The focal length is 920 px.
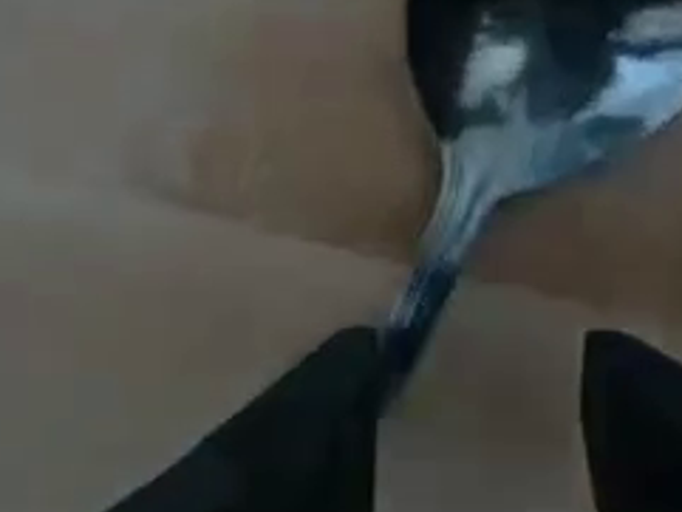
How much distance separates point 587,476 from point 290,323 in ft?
0.146

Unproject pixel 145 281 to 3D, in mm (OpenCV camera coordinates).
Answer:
(-25, 3, 121)

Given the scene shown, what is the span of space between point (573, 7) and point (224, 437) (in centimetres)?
6.6

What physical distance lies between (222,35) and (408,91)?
0.025 meters

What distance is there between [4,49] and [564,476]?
0.298ft

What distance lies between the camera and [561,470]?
0.122 m

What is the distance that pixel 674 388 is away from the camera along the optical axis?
0.276 ft

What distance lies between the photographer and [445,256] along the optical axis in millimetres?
114

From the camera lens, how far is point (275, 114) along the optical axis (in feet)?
0.383

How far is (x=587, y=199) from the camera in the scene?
0.116 metres

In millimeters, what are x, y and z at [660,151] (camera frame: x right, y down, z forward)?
(41, -13, 115)

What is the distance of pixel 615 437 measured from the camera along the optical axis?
9.1 centimetres

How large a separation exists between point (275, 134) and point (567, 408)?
52 mm

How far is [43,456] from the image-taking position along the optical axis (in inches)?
4.91

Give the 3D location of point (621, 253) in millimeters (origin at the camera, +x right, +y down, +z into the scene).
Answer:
(36, 0, 117)

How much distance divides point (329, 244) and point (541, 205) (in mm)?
28

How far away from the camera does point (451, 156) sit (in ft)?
0.366

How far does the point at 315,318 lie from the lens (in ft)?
0.394
